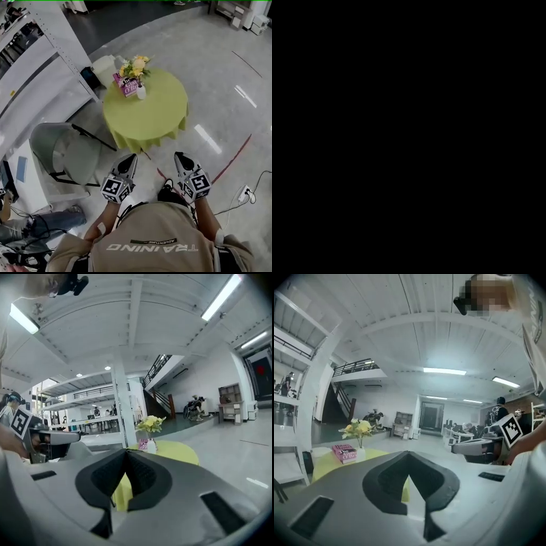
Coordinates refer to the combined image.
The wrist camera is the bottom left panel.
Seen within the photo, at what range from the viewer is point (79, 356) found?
1.704 meters

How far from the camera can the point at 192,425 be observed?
243.0 centimetres

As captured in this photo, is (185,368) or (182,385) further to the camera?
(182,385)

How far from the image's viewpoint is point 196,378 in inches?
133.44

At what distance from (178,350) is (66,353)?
3405 mm

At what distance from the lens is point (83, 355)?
172.0 centimetres

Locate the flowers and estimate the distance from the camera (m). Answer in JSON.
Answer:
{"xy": [149, 423], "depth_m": 0.597}

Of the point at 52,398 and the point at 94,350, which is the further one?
the point at 94,350

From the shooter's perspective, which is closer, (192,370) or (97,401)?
(97,401)

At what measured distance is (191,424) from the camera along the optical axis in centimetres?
249.9

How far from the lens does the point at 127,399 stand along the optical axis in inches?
70.75

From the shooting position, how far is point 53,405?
114.3 centimetres

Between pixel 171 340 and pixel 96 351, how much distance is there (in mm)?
2286

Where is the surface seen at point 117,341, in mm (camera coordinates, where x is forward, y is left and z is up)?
(1686, 436, 1829)

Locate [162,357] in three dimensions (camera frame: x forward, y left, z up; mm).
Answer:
(4376, -1729, 3204)

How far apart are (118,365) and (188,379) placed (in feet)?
12.889

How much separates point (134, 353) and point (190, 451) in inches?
96.64

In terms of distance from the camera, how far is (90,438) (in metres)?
1.509
